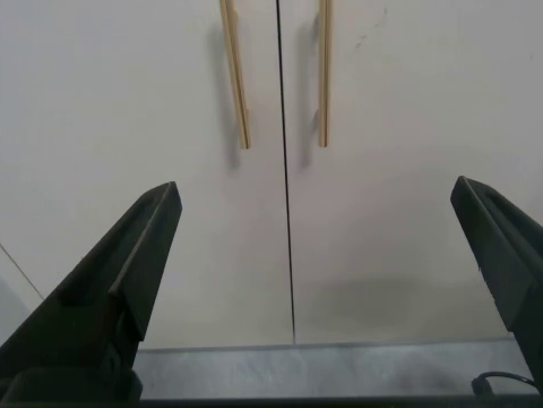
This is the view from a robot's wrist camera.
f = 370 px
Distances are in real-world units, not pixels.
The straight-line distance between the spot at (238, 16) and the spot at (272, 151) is 14.4 centimetres.
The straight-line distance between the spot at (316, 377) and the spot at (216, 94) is 64.6 centimetres.
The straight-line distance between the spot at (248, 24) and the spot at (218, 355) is 71.9 centimetres.
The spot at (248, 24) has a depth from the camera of 33.1 centimetres.
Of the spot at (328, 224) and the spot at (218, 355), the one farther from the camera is the spot at (218, 355).
